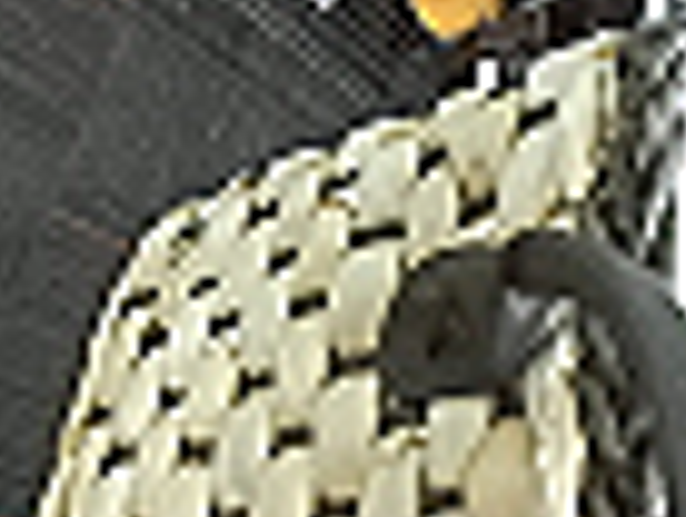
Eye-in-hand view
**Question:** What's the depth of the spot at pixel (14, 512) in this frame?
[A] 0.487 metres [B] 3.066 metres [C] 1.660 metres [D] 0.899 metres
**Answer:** D

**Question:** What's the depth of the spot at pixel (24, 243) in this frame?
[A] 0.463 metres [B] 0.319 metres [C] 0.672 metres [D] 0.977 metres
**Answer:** D

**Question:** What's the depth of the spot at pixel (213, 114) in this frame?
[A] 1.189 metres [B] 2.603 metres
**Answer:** A

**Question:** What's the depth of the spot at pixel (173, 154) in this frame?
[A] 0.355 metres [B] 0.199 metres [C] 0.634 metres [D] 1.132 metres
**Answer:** D

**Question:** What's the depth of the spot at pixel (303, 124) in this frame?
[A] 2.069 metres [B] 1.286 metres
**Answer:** B

